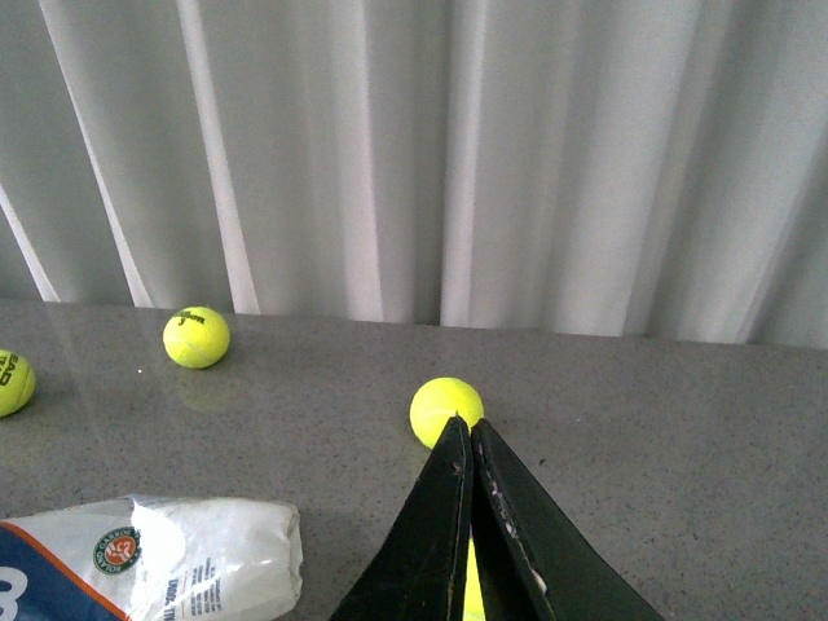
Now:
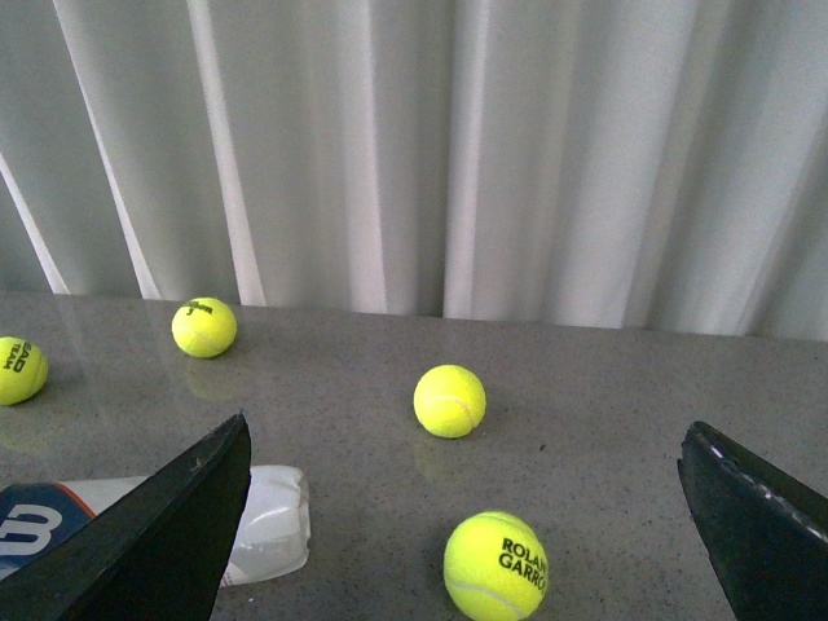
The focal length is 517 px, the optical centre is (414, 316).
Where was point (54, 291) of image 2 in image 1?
[44, 299]
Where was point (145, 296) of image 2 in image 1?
[137, 304]
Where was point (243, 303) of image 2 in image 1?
[237, 311]
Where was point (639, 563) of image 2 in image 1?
[642, 584]
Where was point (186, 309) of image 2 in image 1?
[178, 319]
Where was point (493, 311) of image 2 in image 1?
[491, 319]
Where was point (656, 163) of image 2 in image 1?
[657, 170]
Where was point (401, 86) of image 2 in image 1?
[397, 90]
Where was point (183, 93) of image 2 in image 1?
[174, 98]
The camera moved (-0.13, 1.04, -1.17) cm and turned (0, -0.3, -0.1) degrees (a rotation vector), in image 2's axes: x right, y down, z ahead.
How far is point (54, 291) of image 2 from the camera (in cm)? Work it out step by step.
Match in image 1: (44, 299)
Lens distortion: small
Corrected for the turn = (44, 299) rotated by (0, 0.3, 0.1) degrees = (48, 298)
Shift in y = 298 - 291 = 7 px, too small to triangulate
Estimated depth: about 75.2 cm
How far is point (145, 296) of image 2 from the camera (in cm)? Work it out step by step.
Match in image 1: (137, 304)
Lens distortion: small
Corrected for the turn = (137, 304) rotated by (0, 0.3, 0.1) degrees = (140, 304)
Shift in y = 304 - 296 = 8 px, too small to triangulate
Estimated depth: about 73.8 cm
